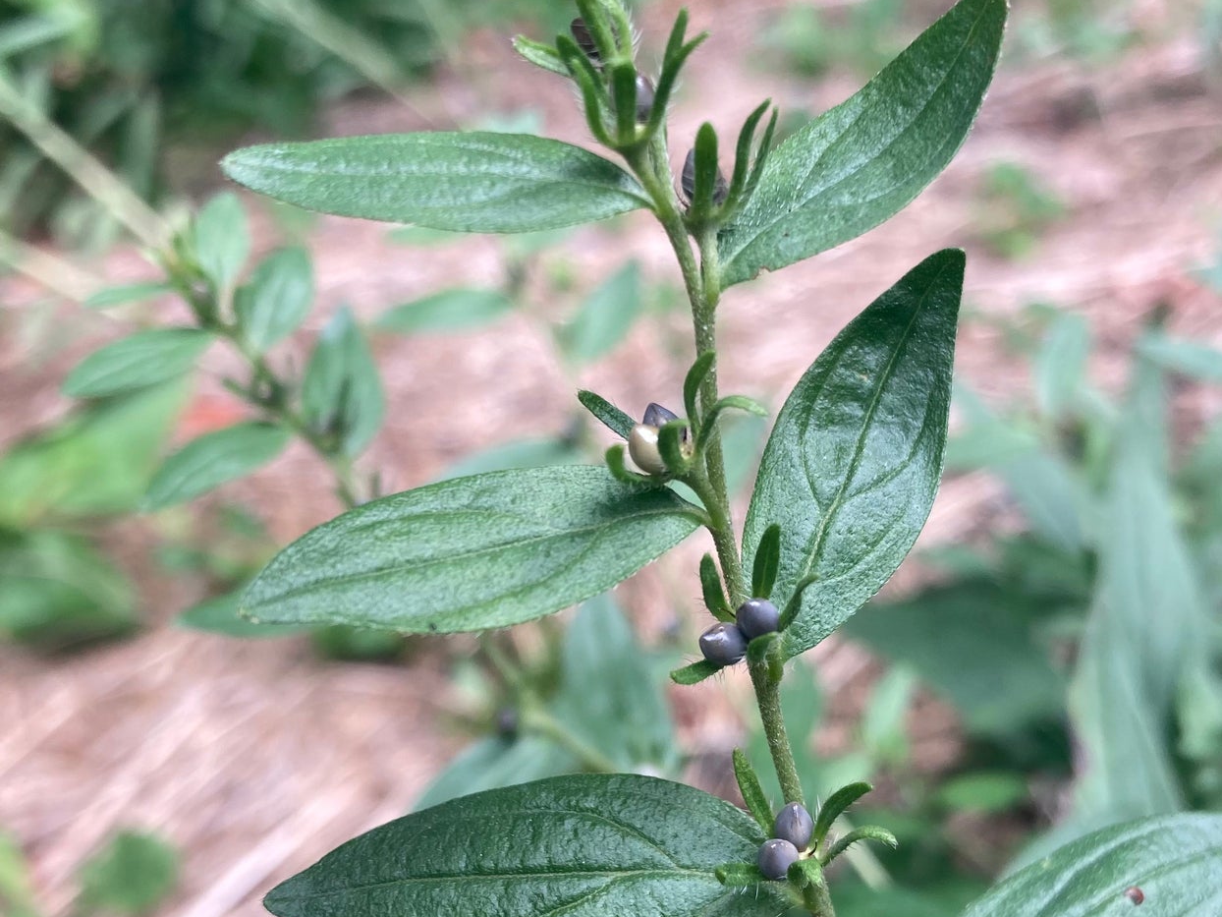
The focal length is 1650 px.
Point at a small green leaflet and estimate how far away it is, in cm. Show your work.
Pixel: (542, 878)
Edges: (270, 899), (777, 890)
Apparent span = sqrt((777 - 270)**2 + (899 - 890)**2) = 507 px
Actual span ~ 4.2 cm
Distance from the camera = focal length * actual span / apparent span = 1650 * 4.2 / 507 = 13.7 cm
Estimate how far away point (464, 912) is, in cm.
13.5
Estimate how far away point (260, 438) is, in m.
0.20
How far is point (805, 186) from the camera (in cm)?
13.9
